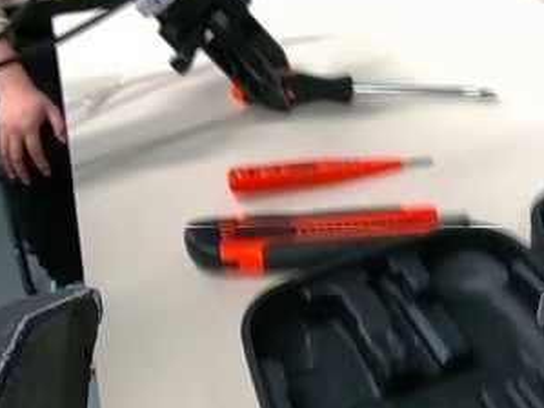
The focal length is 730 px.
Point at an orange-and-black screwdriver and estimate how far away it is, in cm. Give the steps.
Position in the image: (306, 172)
Opposite edges: (228, 182), (432, 160)
Apparent size = sqrt((432 - 228)**2 + (182 - 160)**2) = 205 px
Actual size ~ 12.0 cm
Depth = focal length * actual size / apparent size = 730 * 12.0 / 205 = 42.7 cm
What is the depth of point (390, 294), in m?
0.33
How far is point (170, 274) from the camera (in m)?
0.38
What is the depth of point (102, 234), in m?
0.41
